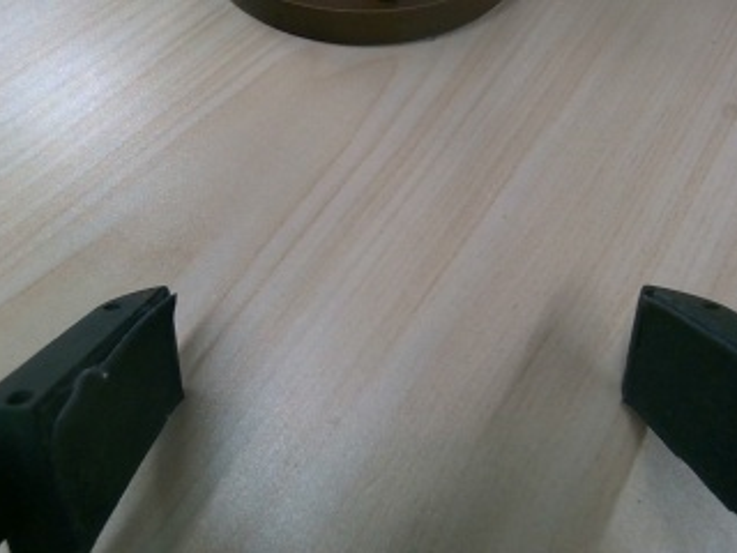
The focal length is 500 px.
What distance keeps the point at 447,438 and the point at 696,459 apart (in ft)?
0.132

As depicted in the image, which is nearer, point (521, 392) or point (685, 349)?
point (685, 349)

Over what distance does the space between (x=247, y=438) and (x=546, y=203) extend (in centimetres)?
8.7

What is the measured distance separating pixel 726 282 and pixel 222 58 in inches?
5.60

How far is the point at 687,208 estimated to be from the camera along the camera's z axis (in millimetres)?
123

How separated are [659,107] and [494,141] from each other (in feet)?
0.159

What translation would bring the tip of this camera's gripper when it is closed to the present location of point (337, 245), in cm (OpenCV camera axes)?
(-1.3, -1.5, 0.3)

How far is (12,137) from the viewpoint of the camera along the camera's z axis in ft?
0.424

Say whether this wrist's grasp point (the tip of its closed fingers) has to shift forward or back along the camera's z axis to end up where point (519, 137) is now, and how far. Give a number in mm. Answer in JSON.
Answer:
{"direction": "forward", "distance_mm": 19}

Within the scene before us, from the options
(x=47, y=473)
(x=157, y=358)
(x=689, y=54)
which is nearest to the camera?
(x=47, y=473)

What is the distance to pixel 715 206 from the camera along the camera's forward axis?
0.405ft

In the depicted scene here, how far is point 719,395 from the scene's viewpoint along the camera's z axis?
7.0 centimetres

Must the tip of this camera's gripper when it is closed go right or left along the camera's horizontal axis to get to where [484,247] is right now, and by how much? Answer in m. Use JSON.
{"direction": "right", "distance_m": 0.021}

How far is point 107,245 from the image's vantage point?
11.5cm

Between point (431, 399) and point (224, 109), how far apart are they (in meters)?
0.094

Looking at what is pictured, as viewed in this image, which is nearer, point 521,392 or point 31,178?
point 521,392

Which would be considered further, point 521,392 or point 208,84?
point 208,84

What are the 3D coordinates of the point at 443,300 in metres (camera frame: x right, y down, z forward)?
(0.016, 0.005, 0.111)

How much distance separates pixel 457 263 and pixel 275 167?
5.2 cm

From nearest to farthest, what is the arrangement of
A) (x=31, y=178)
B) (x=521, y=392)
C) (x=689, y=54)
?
1. (x=521, y=392)
2. (x=31, y=178)
3. (x=689, y=54)

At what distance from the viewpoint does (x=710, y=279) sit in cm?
11.4

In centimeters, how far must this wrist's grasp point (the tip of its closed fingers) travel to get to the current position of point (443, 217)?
2.6

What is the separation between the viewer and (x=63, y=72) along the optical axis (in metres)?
0.140

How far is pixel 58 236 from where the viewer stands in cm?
11.6

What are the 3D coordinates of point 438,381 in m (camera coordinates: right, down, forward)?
(0.014, 0.021, 0.102)

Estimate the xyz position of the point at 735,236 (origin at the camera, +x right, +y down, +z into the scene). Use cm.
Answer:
(8.6, -0.9, 11.9)

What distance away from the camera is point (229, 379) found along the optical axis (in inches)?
3.99
